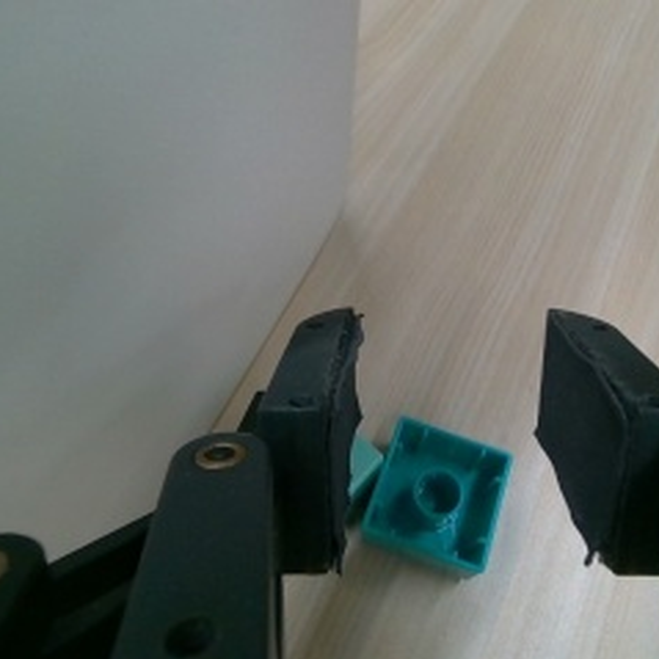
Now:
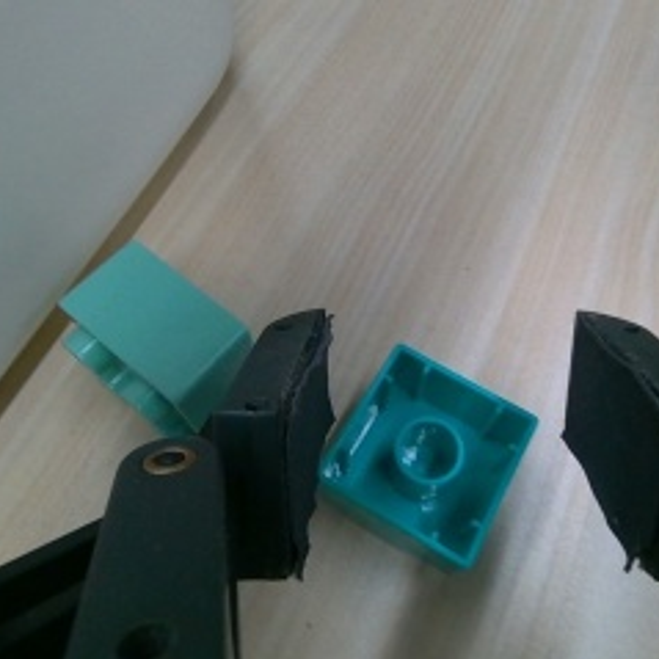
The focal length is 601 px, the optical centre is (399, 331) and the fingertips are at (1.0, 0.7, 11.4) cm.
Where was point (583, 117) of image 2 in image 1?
[624, 253]
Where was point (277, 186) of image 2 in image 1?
[375, 311]
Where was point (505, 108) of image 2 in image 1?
[560, 243]
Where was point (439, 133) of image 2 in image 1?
[507, 264]
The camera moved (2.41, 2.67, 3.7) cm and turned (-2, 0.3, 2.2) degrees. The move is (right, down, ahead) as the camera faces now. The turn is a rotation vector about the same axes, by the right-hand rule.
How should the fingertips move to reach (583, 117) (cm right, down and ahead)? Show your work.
Match in image 1: (624, 253)
Lens distortion: small
With the camera's turn undone = (624, 253) rotated by (2, -0.3, -2.2) degrees = (618, 223)
Disparity in y = 223 - 117 = 106 px
Pixels from centre = 223 - 331 = -108 px
Depth = (focal length * move down - pixels from centre * move ahead) / disparity = (601 * 2.67 - (-108) * 3.7) / 106 = (1604.67 - (-399.6)) / 106 = 2004.27 / 106 = 18.9 cm
Right of the camera = (x - centre x) * depth / focal length = (583 - 399) * 18.9 / 601 = 5.8 cm
Down from the camera = (y - centre y) * depth / focal length = (117 - 331) * 18.9 / 601 = -6.7 cm
From the fingertips = (right, down, depth) - fingertips = (5.8, -6.7, 18.9) - (1.0, 0.7, 11.4) = (4.8, -7.4, 7.5) cm
Would the fingertips close on that exact spot? no
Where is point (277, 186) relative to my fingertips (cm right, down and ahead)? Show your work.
Match in image 1: (375, 311)
Lens distortion: small
With the camera's turn undone = (375, 311) rotated by (2, -0.3, -2.2) degrees = (371, 291)
Disparity in y = 291 - 186 = 105 px
Pixels from centre = 291 - 331 = -40 px
Depth = (focal length * move down - pixels from centre * move ahead) / disparity = (601 * 2.67 - (-40) * 3.7) / 105 = (1604.67 - (-148)) / 105 = 1752.67 / 105 = 16.7 cm
Right of the camera = (x - centre x) * depth / focal length = (277 - 399) * 16.7 / 601 = -3.4 cm
Down from the camera = (y - centre y) * depth / focal length = (186 - 331) * 16.7 / 601 = -4.0 cm
From the fingertips = (right, down, depth) - fingertips = (-3.4, -4.0, 16.7) - (1.0, 0.7, 11.4) = (-4.4, -4.7, 5.3) cm
Would the fingertips close on that exact spot? no
